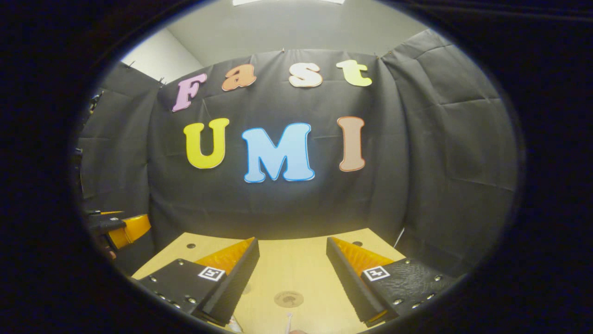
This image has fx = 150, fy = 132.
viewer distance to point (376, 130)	79 cm
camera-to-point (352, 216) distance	80 cm
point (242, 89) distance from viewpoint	71 cm
